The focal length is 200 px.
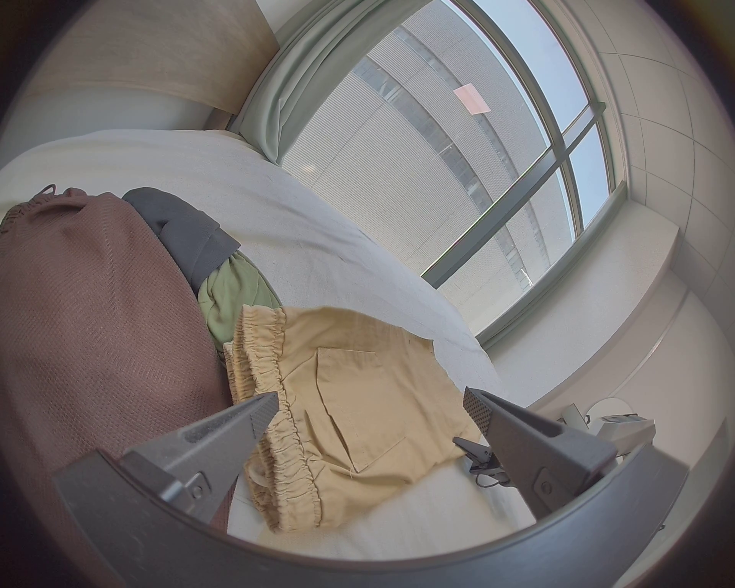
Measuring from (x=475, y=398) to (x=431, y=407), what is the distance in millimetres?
248

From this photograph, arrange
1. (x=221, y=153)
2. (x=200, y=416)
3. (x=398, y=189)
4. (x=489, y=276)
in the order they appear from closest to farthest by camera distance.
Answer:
(x=200, y=416), (x=221, y=153), (x=398, y=189), (x=489, y=276)

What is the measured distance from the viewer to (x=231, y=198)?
313mm

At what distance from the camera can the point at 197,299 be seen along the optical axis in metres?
0.141

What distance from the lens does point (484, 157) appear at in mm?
1030

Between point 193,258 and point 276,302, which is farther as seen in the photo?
point 276,302

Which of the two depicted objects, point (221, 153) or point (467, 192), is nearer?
point (221, 153)

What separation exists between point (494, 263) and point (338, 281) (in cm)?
156.8

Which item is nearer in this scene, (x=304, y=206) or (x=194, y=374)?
(x=194, y=374)

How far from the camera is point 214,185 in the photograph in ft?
0.972

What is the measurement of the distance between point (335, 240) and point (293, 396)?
20.35 inches

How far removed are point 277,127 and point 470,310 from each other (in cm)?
198.1

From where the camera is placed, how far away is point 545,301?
5.133 feet

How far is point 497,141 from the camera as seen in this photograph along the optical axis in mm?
965

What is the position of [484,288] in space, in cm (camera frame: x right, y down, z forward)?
(104.9, -5.8, 162.2)

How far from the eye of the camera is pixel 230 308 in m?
0.161

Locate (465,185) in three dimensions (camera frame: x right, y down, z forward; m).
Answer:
(0.650, -0.728, 1.133)

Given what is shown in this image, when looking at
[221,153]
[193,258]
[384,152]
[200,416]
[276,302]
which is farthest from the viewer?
[384,152]

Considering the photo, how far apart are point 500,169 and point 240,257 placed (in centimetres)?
162.7

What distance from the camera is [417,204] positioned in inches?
45.96

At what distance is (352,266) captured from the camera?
0.543 meters

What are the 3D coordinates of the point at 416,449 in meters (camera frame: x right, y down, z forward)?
(0.060, 0.190, 0.200)

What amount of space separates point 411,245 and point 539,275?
1553 mm
